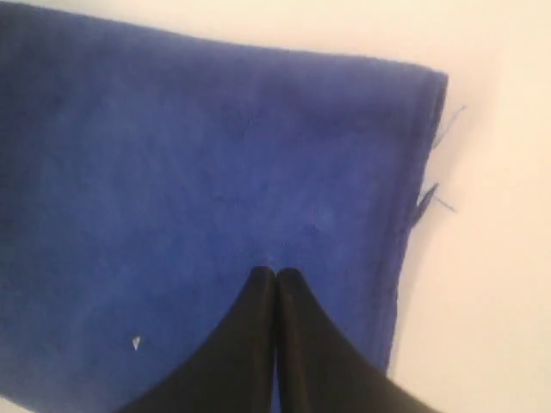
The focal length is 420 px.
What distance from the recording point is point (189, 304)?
0.177m

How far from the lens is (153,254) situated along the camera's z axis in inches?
7.19

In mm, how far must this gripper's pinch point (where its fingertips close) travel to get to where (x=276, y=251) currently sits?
50

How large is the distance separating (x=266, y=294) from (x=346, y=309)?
0.241ft

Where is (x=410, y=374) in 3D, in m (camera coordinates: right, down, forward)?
(0.052, 0.072, 0.166)

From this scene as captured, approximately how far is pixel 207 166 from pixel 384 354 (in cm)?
10.2

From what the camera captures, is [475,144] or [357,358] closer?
[357,358]

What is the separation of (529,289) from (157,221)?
148 mm

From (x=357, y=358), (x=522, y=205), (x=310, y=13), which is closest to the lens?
(x=357, y=358)

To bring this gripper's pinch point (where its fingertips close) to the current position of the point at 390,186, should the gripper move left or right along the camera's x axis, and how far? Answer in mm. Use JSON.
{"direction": "right", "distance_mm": 44}

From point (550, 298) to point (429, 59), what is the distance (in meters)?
0.101

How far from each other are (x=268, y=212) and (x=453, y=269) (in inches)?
2.96

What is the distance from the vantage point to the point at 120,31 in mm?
196

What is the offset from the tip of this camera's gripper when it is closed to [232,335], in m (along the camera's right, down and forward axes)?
(-0.008, -0.004, -0.039)

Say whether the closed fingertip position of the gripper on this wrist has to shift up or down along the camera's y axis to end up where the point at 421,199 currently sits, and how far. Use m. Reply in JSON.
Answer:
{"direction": "up", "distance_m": 0.027}

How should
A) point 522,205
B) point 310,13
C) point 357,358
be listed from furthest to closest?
point 310,13 → point 522,205 → point 357,358

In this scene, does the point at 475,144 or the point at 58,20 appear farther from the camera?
the point at 58,20

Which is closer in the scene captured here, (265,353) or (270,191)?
(265,353)

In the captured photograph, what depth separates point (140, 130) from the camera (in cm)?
18.7

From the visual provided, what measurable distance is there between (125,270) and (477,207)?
0.147 metres

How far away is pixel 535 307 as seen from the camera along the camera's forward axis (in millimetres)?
157

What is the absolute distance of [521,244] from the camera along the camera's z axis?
16.0 cm

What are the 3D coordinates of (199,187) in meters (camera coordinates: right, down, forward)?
(-0.032, 0.000, 0.180)

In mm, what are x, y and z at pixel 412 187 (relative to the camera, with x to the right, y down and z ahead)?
(52, 0, 161)

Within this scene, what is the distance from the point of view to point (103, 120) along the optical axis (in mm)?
193

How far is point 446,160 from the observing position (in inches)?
6.67

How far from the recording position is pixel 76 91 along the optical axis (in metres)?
0.198
